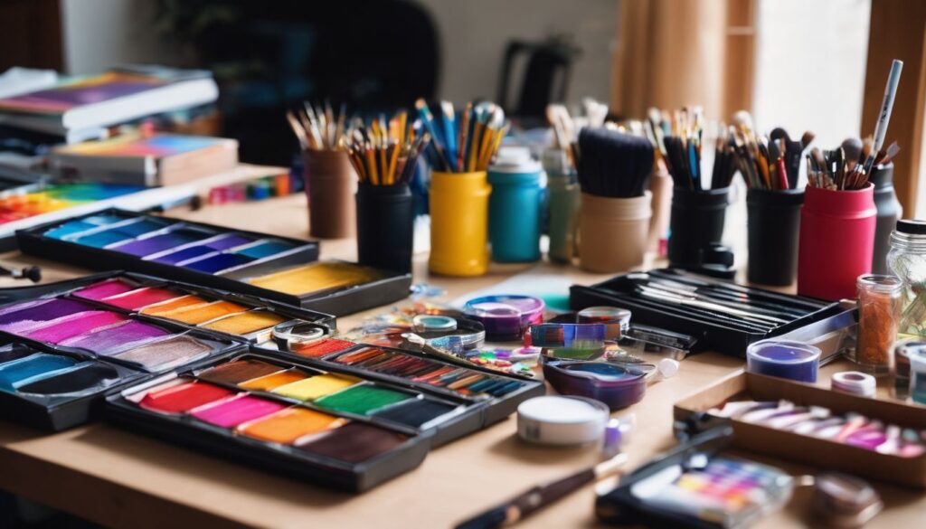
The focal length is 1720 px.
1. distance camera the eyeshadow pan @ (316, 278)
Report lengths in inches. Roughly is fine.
approx. 53 inches
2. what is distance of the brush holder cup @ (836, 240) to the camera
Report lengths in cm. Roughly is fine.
approx. 127 centimetres
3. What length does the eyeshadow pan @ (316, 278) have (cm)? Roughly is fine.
approx. 10 centimetres
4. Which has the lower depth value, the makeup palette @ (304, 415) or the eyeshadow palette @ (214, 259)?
the makeup palette
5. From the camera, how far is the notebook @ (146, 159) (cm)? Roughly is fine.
approx. 159 centimetres
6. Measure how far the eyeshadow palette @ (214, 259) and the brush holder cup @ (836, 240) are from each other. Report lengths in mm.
approx. 480 millimetres
